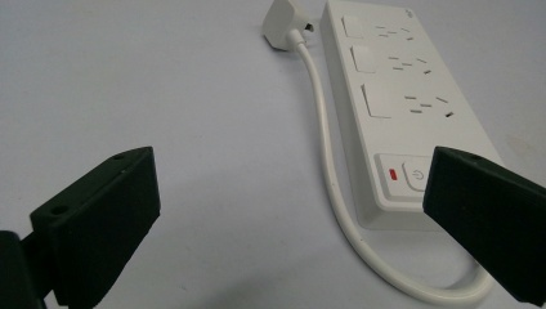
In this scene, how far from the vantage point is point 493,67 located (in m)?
0.27

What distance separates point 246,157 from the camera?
177 millimetres

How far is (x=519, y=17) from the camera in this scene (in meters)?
0.34

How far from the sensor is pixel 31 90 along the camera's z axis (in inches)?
7.35

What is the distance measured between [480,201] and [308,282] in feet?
0.29

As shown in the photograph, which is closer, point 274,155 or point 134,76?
point 274,155

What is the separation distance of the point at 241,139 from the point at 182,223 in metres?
0.07

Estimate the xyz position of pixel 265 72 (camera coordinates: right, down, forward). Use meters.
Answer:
(-0.006, -0.067, 0.227)

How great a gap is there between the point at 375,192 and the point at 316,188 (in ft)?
0.12

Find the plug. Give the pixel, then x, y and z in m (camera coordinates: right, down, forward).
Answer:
(283, 22), at (0.009, -0.109, 0.229)

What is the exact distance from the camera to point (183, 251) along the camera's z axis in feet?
0.46

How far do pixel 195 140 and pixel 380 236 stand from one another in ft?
0.41

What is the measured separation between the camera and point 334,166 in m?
0.18

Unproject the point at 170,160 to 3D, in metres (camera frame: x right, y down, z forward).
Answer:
(-0.062, 0.003, 0.169)

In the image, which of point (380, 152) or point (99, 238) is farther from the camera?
point (380, 152)

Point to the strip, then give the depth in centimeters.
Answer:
(399, 97), 19.0 centimeters

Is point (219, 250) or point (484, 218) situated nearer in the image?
point (484, 218)

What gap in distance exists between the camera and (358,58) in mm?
210

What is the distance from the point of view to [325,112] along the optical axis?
0.18 metres

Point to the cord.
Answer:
(322,129)
